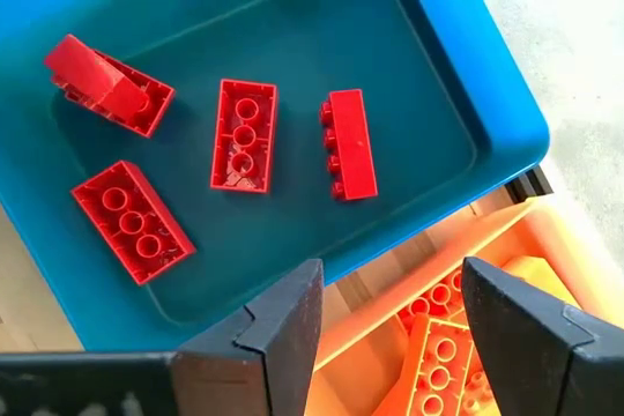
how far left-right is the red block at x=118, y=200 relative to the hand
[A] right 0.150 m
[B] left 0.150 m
B
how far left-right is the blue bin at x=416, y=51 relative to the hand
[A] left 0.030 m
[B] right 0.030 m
B
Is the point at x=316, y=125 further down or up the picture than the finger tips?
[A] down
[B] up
B
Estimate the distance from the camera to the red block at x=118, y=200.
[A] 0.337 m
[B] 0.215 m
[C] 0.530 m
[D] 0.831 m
B
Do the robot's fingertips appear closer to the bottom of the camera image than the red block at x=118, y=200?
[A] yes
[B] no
A
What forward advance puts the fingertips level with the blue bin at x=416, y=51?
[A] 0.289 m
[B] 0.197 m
B
